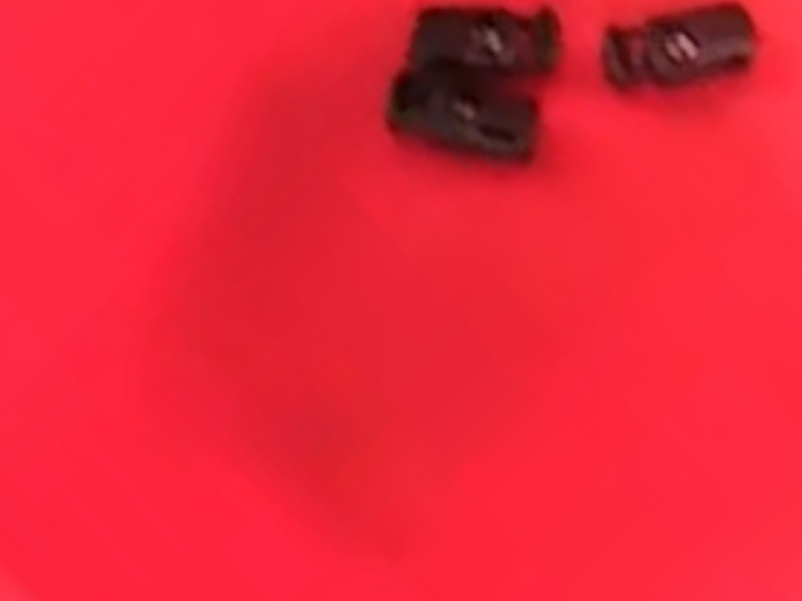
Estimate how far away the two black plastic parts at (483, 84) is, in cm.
38.3
